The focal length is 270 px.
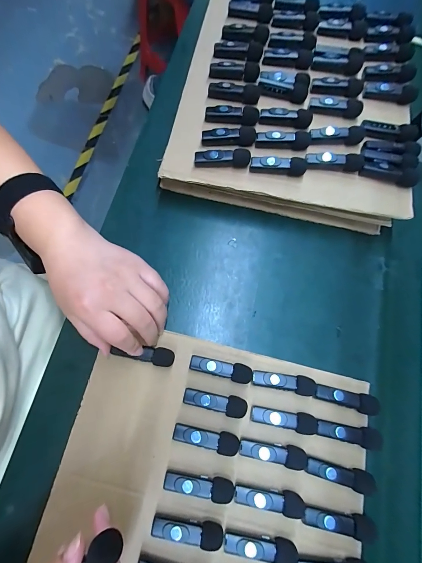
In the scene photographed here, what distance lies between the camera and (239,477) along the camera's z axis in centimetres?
26.7

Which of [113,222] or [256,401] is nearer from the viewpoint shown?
[256,401]

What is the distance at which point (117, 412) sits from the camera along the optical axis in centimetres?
28.1

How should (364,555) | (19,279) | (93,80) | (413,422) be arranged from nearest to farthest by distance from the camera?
(364,555) < (413,422) < (19,279) < (93,80)

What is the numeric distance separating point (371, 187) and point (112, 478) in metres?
0.416

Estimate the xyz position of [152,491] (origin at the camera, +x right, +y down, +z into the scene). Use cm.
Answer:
(-5.6, 20.2, 26.0)

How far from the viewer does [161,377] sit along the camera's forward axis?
0.291 meters

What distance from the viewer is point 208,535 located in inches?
9.51

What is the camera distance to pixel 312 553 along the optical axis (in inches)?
9.74

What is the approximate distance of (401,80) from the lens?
358mm

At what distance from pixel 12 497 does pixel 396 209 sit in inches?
19.36

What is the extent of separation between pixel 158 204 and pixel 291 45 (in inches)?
11.01

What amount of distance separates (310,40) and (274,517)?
561 millimetres

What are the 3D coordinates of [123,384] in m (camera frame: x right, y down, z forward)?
(-0.093, 0.109, 0.288)

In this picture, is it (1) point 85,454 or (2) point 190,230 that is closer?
(1) point 85,454

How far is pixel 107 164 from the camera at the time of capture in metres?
1.165

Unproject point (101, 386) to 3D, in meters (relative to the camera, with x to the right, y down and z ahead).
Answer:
(-0.116, 0.111, 0.285)

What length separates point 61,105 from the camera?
1250 millimetres

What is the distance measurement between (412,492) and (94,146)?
139.9 centimetres

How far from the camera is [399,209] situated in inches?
12.16

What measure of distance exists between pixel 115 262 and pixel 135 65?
1.457m

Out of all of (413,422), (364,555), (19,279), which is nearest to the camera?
(364,555)

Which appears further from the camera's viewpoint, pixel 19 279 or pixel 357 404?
pixel 19 279
